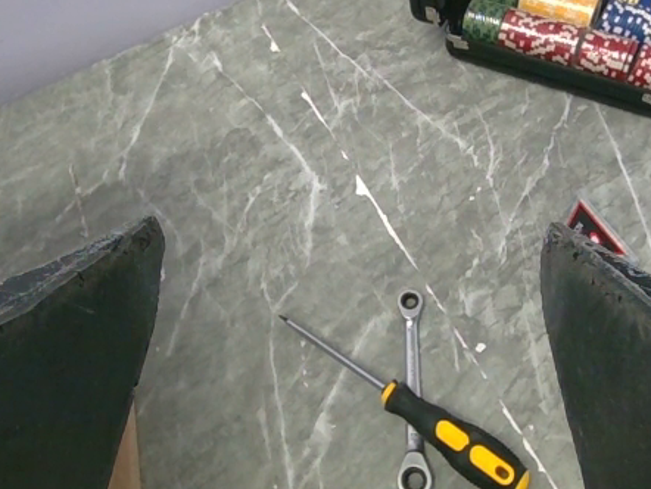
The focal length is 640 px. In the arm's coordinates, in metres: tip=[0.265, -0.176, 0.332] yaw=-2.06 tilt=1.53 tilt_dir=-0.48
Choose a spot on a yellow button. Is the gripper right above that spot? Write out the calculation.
Yellow button: at (449, 433)
Going straight down, the gripper lands at: (419, 485)
Error right in the image ≈ 0.021 m
Error up in the image ≈ 0.025 m
Image right, in the arm's axes = (cos(yaw), sin(yaw)) = (cos(-2.06), sin(-2.06)) = (-0.470, -0.883)
Image up, in the arm's axes = (-sin(yaw), cos(yaw)) = (0.883, -0.470)
Move = error right * image right + error up * image up = 0.021 * (-0.470, -0.883) + 0.025 * (0.883, -0.470) = (0.012, -0.030) m
New position = tip + move = (0.265, -0.176) + (0.012, -0.030) = (0.277, -0.206) m
Length of the move = sqrt(0.012^2 + (-0.030)^2) = 0.032 m
Lined up (within 0.02 m)? 0.032 >= 0.02, so no
